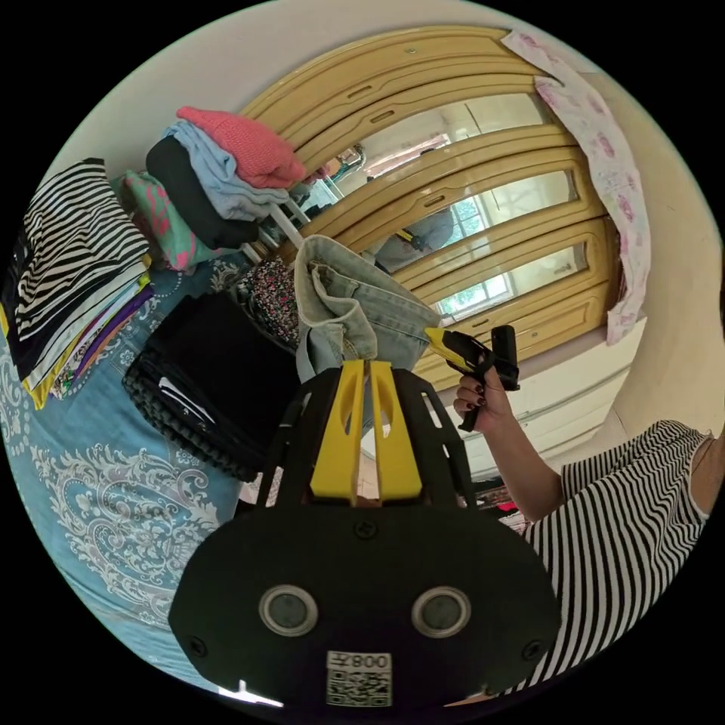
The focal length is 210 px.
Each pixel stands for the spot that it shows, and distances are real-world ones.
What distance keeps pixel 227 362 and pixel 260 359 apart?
0.095 metres

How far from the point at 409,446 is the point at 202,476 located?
2.096 feet

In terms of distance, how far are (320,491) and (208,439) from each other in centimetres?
52.4

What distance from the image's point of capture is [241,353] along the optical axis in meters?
0.483

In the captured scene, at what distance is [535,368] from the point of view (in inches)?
30.67

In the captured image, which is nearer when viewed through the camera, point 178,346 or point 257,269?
point 178,346

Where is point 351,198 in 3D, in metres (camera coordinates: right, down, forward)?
(-0.054, -0.613, 0.618)

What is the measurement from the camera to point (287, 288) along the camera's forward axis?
25.95 inches

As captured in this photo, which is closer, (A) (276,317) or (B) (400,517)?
(B) (400,517)

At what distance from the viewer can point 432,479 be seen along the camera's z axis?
0.065m

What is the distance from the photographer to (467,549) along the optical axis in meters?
0.040

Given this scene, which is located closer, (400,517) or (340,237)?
(400,517)

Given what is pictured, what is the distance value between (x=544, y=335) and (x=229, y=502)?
4.435ft

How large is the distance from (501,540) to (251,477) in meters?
0.612

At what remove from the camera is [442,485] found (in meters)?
0.063

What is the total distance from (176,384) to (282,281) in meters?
0.456

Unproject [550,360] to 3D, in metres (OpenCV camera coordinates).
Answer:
(0.825, -0.042, 0.743)

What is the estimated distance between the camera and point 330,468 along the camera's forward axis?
0.069m

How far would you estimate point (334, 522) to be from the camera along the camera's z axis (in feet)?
0.158

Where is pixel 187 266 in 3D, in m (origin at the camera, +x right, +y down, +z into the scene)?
(-0.483, -0.277, 0.409)

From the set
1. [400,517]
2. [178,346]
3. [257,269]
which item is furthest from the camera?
[257,269]

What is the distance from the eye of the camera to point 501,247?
0.685 m

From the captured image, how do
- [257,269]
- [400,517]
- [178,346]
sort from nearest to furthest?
[400,517] < [178,346] < [257,269]
